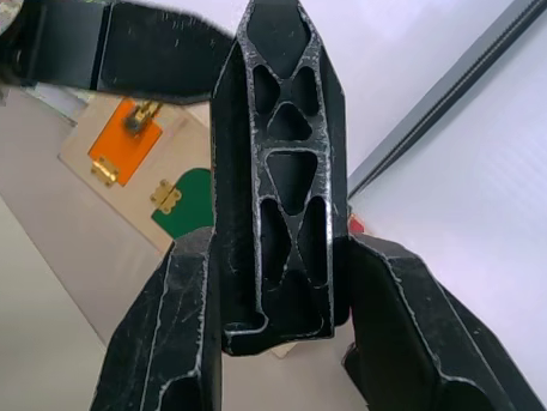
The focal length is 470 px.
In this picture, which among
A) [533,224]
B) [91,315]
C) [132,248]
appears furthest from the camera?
[533,224]

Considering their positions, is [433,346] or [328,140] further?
[328,140]

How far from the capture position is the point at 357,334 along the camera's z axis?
0.091 m

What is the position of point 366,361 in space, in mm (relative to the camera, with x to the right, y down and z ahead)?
(17, 28, 86)

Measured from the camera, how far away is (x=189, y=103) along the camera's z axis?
13.7cm

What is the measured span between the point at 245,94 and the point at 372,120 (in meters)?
0.754

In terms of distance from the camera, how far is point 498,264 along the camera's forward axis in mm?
750

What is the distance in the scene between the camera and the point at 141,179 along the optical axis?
1.469ft

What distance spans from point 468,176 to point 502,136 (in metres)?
0.079

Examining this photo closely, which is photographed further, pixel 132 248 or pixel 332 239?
pixel 132 248

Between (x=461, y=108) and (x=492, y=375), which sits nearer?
(x=492, y=375)

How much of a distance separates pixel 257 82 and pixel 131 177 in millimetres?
377

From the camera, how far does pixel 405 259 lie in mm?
81

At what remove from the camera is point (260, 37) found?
0.097 m

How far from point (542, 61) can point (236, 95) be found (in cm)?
77.8

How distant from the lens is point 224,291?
3.63 inches

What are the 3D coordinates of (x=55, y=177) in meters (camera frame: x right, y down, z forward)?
(-0.205, -0.025, 0.435)

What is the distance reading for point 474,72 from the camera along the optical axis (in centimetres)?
74.4

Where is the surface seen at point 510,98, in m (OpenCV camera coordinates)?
(0.368, -0.165, 0.739)

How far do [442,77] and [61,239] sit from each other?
63.8cm

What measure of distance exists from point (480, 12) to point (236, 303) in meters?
0.831

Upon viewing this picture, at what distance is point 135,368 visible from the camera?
0.061 m

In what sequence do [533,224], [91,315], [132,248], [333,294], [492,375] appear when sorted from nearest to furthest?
1. [492,375]
2. [333,294]
3. [91,315]
4. [132,248]
5. [533,224]
